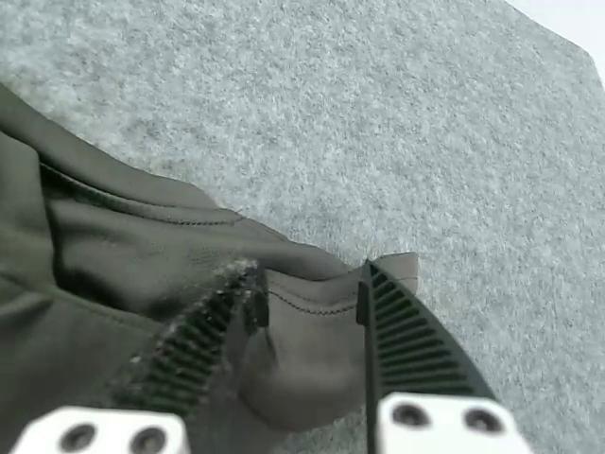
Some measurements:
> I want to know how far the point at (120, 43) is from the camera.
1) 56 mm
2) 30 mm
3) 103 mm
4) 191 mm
4) 191 mm
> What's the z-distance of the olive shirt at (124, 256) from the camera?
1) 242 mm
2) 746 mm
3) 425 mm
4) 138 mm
4) 138 mm
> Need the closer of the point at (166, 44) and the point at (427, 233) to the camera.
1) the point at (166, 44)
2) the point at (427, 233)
1) the point at (166, 44)
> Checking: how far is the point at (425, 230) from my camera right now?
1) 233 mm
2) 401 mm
1) 233 mm
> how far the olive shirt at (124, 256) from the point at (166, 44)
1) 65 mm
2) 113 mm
2) 113 mm
